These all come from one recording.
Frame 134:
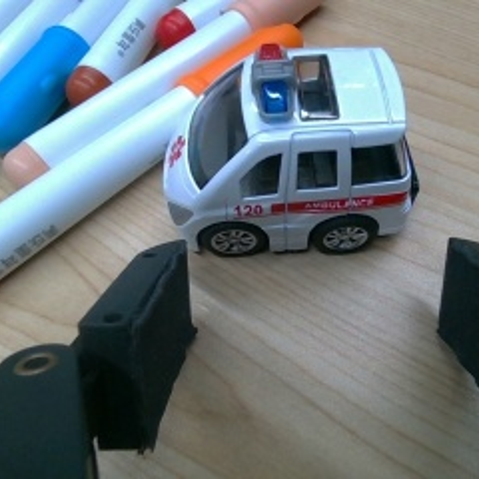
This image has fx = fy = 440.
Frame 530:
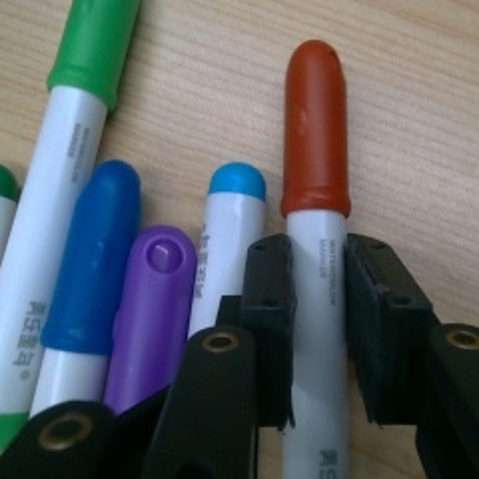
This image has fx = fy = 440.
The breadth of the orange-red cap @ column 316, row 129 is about 13 mm.
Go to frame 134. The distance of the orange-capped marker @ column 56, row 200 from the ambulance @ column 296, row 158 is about 69 mm.
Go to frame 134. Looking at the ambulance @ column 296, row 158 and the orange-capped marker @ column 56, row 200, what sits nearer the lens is the ambulance.
